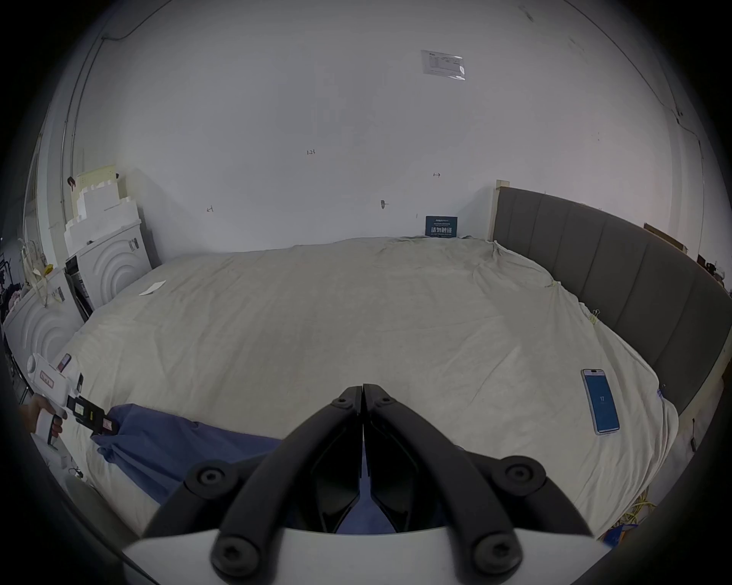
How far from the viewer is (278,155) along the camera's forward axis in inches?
34.07

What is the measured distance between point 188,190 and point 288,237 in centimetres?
73.4

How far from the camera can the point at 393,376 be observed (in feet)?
1.147

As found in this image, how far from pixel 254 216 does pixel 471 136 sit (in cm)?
120.1

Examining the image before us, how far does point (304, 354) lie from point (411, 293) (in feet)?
1.059

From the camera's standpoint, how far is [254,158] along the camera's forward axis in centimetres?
86.3

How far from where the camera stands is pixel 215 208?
0.976m

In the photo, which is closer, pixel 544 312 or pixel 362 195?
pixel 544 312

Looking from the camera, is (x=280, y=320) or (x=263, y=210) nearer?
(x=280, y=320)

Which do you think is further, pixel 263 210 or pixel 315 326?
pixel 263 210

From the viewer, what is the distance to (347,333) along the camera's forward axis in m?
0.449

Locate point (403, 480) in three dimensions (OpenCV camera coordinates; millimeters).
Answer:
(14, 71, 62)

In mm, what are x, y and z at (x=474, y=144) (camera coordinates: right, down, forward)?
(546, -748, 837)

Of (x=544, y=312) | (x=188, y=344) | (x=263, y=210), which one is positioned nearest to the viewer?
(x=188, y=344)

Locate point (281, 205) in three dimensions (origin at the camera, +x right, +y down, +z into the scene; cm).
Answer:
(-43.1, -44.8, 99.1)

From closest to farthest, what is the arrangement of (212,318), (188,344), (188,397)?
(188,397) < (188,344) < (212,318)

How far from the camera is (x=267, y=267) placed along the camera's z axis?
2.599 feet

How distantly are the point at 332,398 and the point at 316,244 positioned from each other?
3.010ft

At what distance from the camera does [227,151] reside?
0.824 meters

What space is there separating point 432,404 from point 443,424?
38 millimetres

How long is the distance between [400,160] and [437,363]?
929mm

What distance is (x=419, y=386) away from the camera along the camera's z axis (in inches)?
12.96

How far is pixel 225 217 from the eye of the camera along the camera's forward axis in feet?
3.293
